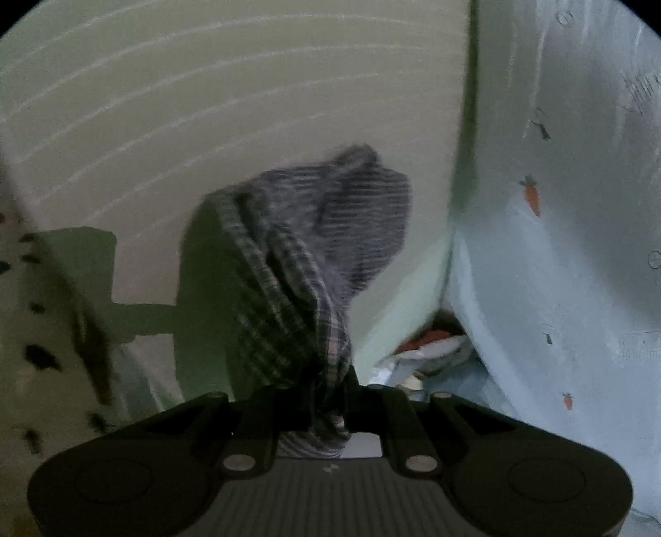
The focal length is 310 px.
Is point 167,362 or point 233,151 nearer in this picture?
point 233,151

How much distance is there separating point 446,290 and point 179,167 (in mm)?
792

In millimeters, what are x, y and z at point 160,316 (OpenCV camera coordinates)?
(-171, 18, 276)

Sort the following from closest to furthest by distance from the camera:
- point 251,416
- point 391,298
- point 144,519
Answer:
point 144,519 → point 251,416 → point 391,298

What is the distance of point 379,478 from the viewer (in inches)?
2.15

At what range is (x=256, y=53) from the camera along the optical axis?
19.6 centimetres

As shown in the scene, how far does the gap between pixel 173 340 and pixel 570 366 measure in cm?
70.9

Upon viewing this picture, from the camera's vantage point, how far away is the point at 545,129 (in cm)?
35.2

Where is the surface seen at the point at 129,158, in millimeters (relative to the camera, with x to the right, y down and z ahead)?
(-153, -106, 180)

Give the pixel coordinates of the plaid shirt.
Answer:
(314, 264)

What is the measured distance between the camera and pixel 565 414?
55.8 centimetres

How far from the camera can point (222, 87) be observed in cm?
19.9

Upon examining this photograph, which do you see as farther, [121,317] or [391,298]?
[391,298]

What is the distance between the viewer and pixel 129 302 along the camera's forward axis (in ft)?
0.793

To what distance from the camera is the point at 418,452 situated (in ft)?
0.203

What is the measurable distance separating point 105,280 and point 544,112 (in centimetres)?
61.4

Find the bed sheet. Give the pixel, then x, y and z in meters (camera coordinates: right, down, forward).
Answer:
(207,103), at (-0.101, -0.157, 0.199)

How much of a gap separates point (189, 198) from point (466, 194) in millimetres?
553

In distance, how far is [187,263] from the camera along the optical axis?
270 millimetres
